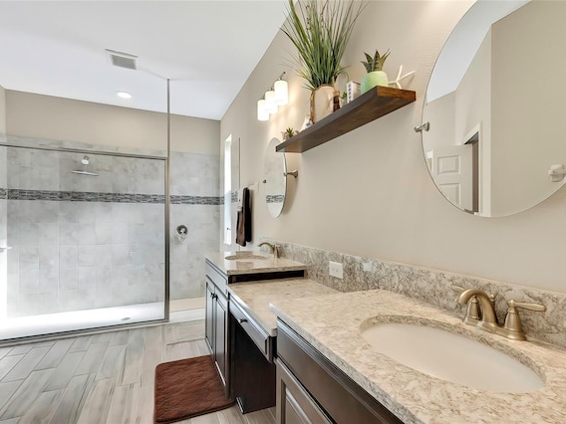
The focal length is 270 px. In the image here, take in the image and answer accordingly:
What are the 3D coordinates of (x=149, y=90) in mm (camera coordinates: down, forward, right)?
(-1430, 3208, -1560)

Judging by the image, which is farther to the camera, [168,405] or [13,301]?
[13,301]

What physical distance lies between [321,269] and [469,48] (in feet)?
3.89

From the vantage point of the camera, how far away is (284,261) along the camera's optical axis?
1.94 metres

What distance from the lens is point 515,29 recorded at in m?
0.74

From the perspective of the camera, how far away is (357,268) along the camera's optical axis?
4.32 feet

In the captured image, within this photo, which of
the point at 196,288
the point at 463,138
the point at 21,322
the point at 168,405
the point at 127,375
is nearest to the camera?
the point at 463,138

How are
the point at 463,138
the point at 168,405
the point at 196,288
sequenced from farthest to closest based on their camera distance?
the point at 196,288, the point at 168,405, the point at 463,138

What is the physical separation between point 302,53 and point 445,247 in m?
1.23

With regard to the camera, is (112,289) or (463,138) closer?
(463,138)

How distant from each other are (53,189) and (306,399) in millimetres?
3901

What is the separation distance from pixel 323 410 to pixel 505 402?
406 millimetres

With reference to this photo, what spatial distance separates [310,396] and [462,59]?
3.67ft

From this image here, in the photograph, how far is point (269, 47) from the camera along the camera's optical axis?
2.44 meters

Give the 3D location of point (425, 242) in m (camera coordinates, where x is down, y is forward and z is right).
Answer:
(0.11, 1.02, 0.53)

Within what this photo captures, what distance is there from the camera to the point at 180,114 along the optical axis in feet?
13.1

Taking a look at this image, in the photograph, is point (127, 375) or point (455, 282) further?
point (127, 375)

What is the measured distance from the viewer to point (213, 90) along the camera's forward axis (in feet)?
10.6

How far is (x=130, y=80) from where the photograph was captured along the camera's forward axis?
2.98 meters

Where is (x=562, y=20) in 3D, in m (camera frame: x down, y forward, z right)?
(-0.46, 0.66, 0.67)

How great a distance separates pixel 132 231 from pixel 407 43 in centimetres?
366

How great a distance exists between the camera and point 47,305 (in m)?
3.20

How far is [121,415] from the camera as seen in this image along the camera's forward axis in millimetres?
1639
